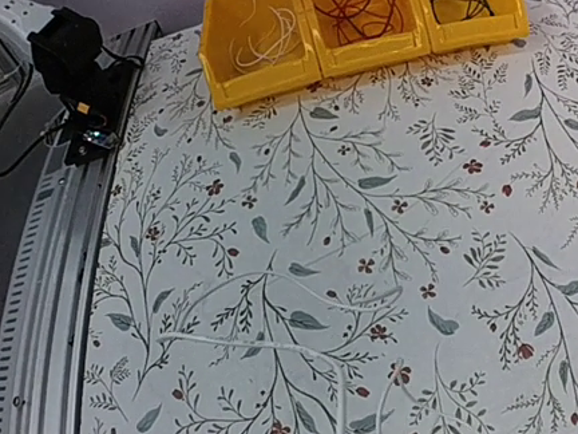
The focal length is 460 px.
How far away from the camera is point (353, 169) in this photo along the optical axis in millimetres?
420

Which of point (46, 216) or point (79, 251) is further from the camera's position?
point (46, 216)

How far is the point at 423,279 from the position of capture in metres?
0.34

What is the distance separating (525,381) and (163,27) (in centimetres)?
75.4

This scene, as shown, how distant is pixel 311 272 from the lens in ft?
1.22

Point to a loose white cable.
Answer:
(341, 409)

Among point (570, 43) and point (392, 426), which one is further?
point (570, 43)

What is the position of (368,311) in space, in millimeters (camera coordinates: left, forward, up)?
(-60, 339, -72)

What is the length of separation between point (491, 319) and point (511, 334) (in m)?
0.02

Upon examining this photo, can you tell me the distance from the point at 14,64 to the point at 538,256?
89.7 cm

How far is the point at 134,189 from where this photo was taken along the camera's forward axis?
1.603 feet

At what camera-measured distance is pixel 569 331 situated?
0.28 metres

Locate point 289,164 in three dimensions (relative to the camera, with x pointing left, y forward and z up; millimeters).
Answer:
(0, 446, 52)

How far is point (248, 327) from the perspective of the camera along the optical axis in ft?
1.18

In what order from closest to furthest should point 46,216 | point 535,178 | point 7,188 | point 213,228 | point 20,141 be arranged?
point 535,178 → point 213,228 → point 46,216 → point 7,188 → point 20,141

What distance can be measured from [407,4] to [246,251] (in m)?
0.31

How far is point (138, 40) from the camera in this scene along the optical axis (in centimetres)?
69.6

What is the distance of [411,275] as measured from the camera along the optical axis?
0.34 metres
